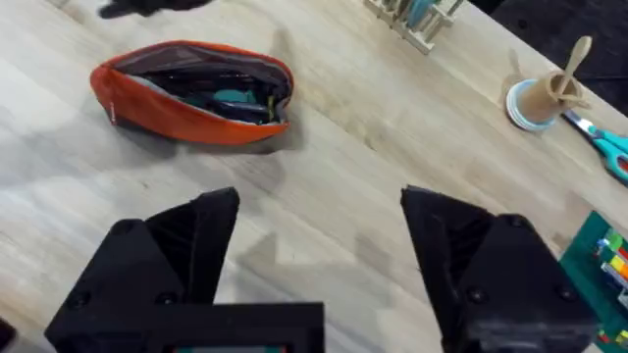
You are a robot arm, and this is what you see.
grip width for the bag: 0.113 m
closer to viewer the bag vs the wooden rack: The bag
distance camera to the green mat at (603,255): 0.518 m
